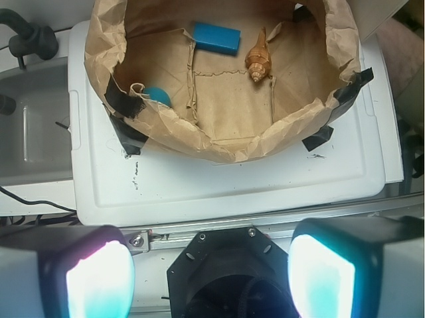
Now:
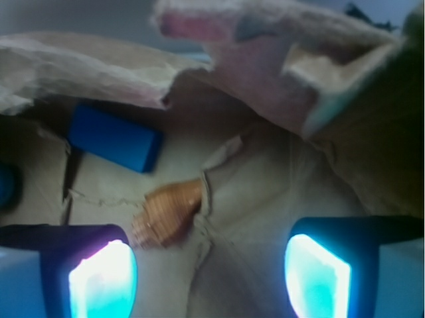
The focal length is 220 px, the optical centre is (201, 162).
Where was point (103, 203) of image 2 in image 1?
[214, 74]
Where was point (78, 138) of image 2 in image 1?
[200, 38]
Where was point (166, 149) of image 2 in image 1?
[241, 43]
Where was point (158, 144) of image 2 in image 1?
[239, 40]
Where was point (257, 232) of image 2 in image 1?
[293, 72]
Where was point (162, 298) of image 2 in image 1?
[254, 114]
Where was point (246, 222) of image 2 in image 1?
[287, 68]
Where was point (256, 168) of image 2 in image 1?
[287, 44]
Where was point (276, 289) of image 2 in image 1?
[307, 95]
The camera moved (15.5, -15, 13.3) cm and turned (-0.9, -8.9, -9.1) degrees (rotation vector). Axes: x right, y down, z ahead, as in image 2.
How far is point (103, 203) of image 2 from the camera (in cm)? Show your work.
Match in image 1: (214, 74)
Lens distortion: small
Without the rotation = (214, 74) rotated by (0.9, 8.9, 9.1) degrees = (264, 74)
Parallax in x = 264 - 103 = 161 px
Pixels from centre = 264 - 201 = 63 px
Depth = (focal length × move right - pixels from centre × move ahead) / parallax = (220 × 15.5 - 63 × 13.3) / 161 = (3410 - 837.9) / 161 = 2572.1 / 161 = 16.0 cm
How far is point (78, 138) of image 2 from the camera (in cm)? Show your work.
Match in image 1: (200, 38)
Lens distortion: small
Without the rotation = (200, 38) rotated by (0.9, 8.9, 9.1) degrees = (255, 35)
Parallax in x = 255 - 78 = 177 px
Pixels from centre = 255 - 201 = 54 px
Depth = (focal length × move right - pixels from centre × move ahead) / parallax = (220 × 15.5 - 54 × 13.3) / 177 = (3410 - 718.2) / 177 = 2691.8 / 177 = 15.2 cm
